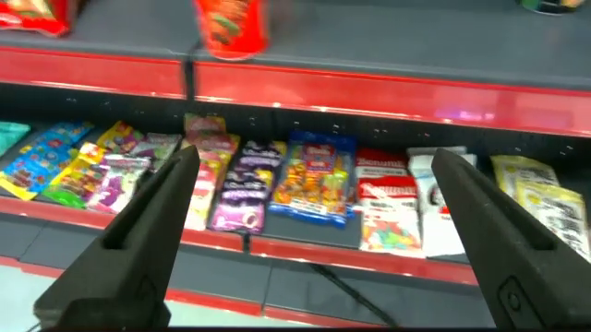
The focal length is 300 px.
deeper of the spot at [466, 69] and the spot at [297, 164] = The spot at [297, 164]
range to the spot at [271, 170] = 71 cm
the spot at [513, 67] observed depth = 28 cm
